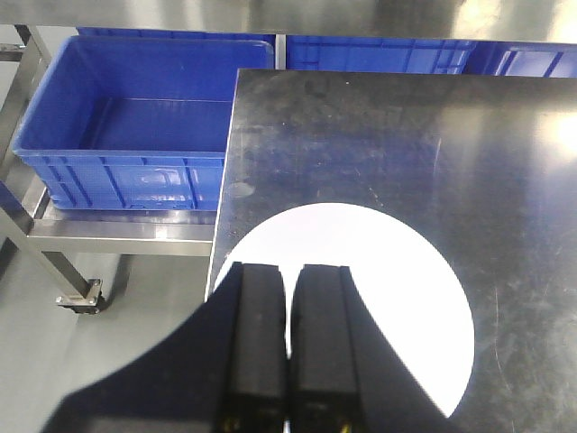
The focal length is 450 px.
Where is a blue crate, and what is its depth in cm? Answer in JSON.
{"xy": [123, 130], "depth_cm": 101.5}
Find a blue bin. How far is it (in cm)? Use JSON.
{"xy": [521, 59], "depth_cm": 86.2}
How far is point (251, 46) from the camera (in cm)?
94.6
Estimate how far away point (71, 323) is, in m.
1.17
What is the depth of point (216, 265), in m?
0.37
